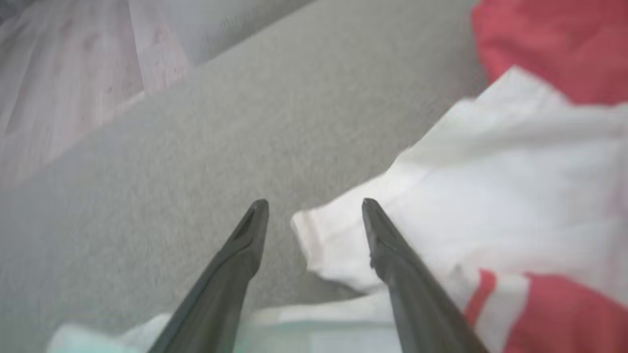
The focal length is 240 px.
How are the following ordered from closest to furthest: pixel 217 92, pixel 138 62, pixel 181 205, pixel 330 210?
pixel 330 210 < pixel 181 205 < pixel 217 92 < pixel 138 62

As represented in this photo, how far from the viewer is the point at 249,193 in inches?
5.16

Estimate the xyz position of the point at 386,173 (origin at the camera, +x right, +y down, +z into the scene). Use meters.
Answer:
(0.035, -0.006, 0.115)

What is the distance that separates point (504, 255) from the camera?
8.1 cm

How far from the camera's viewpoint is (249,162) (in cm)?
14.2

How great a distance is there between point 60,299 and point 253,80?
0.185 m

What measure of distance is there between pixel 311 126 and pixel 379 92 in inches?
1.78

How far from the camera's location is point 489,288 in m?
0.078

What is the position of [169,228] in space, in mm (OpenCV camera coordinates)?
(-81, 24, 133)

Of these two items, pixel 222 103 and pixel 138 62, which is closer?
pixel 222 103

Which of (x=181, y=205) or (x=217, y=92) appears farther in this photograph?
(x=217, y=92)

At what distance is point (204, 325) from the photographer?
5.6cm

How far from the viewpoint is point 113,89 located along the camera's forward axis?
0.945 meters

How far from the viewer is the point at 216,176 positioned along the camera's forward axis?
14.2 cm

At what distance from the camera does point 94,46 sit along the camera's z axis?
1.186 m

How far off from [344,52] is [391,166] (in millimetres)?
105

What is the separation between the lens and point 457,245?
88 millimetres

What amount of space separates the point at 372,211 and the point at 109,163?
0.199 m

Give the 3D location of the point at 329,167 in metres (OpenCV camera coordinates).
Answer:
(0.008, -0.010, 0.127)

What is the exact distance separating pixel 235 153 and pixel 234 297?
0.321ft

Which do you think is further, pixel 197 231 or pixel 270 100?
pixel 270 100

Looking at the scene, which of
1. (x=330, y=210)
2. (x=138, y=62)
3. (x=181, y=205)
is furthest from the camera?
(x=138, y=62)
